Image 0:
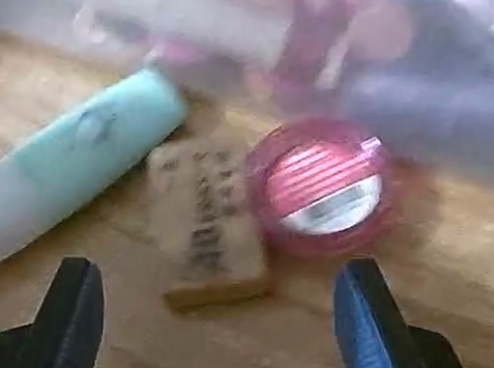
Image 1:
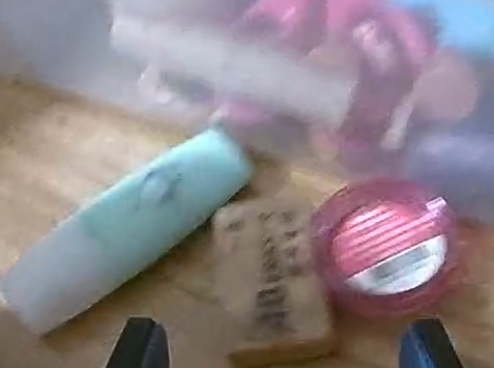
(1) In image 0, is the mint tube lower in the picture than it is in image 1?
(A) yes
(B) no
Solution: B
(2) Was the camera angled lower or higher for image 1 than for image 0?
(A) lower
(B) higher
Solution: B
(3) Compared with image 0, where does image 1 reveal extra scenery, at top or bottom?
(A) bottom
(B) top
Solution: B
